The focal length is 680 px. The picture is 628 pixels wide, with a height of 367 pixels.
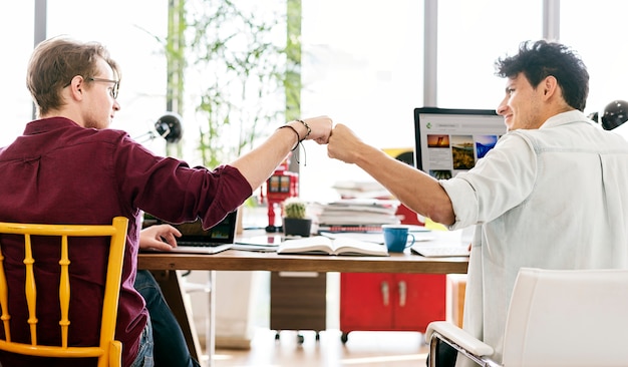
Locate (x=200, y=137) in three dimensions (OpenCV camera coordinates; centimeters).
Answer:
(-76, -30, 451)

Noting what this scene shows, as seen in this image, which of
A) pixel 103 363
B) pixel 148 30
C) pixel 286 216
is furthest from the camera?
pixel 148 30

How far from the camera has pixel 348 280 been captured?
13.2 ft

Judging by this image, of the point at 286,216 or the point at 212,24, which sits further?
the point at 212,24

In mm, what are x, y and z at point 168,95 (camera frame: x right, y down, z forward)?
(-1003, -603, 4660)

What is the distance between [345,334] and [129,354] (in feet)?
8.47

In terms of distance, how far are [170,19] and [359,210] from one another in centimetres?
248

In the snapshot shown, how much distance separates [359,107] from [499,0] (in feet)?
4.22

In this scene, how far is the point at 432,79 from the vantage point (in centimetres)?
482

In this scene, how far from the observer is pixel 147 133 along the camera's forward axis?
112 inches

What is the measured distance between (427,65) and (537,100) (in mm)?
3119

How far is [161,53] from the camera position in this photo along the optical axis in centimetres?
462

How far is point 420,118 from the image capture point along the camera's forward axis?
8.77ft

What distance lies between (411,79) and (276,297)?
6.32ft

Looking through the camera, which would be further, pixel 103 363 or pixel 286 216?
pixel 286 216

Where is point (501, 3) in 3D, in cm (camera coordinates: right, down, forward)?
(134, -129, 487)

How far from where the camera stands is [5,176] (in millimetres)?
1524

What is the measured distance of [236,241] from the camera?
234 cm

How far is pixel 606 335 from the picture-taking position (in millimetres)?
1333

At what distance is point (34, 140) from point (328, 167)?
10.8 ft

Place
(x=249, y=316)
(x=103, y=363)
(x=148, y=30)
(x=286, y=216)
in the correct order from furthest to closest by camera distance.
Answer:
(x=148, y=30), (x=249, y=316), (x=286, y=216), (x=103, y=363)

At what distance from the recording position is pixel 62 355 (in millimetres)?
1459
